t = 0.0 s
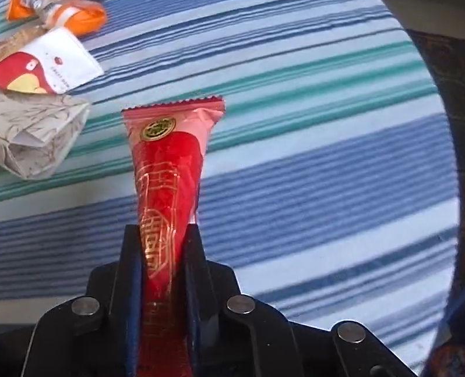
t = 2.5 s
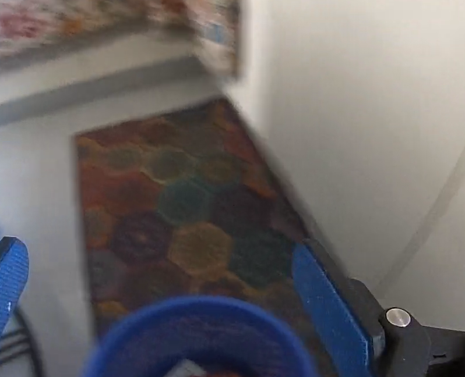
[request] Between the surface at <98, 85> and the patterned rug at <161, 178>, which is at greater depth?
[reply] The surface at <98, 85>.
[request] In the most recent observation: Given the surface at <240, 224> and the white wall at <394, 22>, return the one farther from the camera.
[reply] The surface at <240, 224>.
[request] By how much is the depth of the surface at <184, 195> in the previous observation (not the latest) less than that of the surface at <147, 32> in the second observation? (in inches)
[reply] 34.1 inches.
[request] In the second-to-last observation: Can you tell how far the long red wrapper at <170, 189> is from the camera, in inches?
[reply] 4.5 inches.
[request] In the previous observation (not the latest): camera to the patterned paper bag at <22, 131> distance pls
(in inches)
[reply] 6.7 inches.
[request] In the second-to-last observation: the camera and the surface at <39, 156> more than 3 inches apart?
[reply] Yes.
